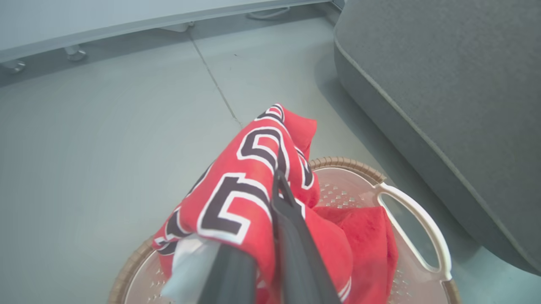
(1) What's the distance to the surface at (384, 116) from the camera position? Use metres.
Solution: Approximately 0.358 m.
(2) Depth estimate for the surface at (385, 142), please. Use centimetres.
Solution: I'd estimate 47.0 cm.
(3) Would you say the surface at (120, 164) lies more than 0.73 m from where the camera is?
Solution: no
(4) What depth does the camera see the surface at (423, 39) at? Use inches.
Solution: Somewhere near 10.6 in.
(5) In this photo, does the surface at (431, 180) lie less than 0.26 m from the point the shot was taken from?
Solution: no
